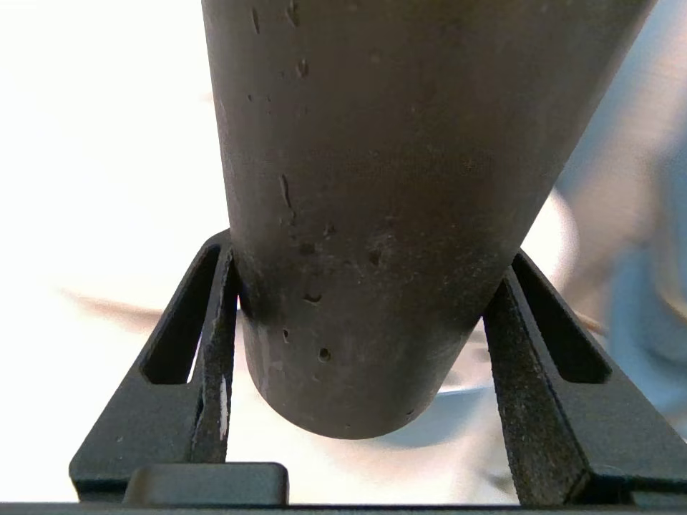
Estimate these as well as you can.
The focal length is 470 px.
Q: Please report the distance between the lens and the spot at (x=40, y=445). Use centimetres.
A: 22
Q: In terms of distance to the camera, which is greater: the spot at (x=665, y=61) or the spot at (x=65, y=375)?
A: spot at (x=665, y=61)
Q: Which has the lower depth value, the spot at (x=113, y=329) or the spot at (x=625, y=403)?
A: spot at (x=625, y=403)
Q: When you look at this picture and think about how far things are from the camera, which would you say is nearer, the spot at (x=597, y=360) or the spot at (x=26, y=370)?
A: spot at (x=597, y=360)
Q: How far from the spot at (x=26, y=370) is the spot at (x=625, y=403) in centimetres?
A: 28
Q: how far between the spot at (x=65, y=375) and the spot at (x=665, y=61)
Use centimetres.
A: 119
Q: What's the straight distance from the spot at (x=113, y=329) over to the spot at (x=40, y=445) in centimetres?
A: 8
